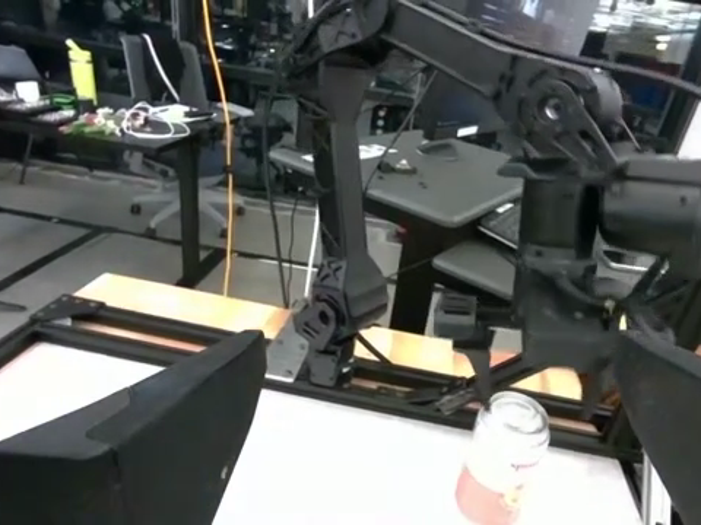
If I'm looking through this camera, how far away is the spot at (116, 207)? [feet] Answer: 10.1 ft
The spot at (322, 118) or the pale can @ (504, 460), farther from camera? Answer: The spot at (322, 118)
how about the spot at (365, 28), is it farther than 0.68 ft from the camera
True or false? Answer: True
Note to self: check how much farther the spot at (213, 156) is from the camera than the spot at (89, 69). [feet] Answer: 1.2 ft
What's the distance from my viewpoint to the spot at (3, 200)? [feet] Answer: 9.8 ft
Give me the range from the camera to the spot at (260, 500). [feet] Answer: 1.5 ft
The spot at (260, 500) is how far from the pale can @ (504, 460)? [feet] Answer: 0.8 ft
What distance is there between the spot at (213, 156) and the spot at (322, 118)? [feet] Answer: 7.0 ft
